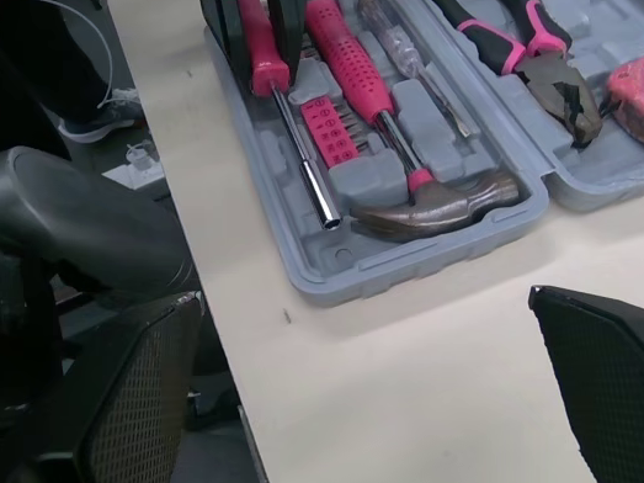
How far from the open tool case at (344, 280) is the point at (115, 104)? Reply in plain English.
The direct distance between the point at (115, 104) and the open tool case at (344, 280) works out to 127.6 cm.
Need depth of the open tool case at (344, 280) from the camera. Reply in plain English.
The range from the camera to the open tool case at (344, 280) is 20.0 cm.
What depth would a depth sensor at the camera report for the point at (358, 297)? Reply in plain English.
The camera sees the point at (358, 297) at a depth of 21.5 cm.
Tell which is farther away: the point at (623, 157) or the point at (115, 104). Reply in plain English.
Looking at the point at (623, 157) and the point at (115, 104), the one further back is the point at (115, 104).
